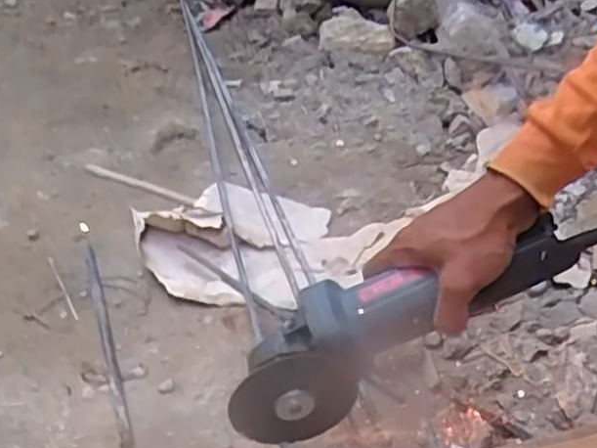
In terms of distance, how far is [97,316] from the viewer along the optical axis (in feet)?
2.534

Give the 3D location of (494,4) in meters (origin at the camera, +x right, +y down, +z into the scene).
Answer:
(0.320, -0.355, 1.176)

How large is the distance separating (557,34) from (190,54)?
1.961ft

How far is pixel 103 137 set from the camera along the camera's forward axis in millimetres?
1079

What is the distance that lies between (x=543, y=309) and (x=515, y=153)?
0.267 meters

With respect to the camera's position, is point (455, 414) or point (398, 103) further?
point (398, 103)

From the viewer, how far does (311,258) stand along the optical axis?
79.1cm

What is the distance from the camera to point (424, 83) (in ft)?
3.516

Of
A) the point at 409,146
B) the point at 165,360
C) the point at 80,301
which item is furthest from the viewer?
the point at 409,146

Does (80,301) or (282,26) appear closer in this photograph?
(80,301)

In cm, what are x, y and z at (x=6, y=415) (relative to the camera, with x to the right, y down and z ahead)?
(-27.2, 17.9, 67.8)

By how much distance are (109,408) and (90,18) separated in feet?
3.300

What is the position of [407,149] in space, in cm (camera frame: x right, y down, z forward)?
(14.8, -10.0, 96.7)

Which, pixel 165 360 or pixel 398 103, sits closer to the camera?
pixel 165 360

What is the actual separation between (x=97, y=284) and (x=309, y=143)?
0.366 m

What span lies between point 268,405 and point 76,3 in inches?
49.90

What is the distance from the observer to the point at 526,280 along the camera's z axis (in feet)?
1.753

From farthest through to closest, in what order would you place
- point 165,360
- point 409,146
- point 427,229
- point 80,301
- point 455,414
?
point 409,146 > point 80,301 > point 165,360 > point 455,414 > point 427,229

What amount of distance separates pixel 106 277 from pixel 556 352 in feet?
1.591

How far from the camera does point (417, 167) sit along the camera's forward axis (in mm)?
937

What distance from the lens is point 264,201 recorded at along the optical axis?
871 mm

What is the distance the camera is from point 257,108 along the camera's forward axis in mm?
1088

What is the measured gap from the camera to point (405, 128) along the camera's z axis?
1004 millimetres
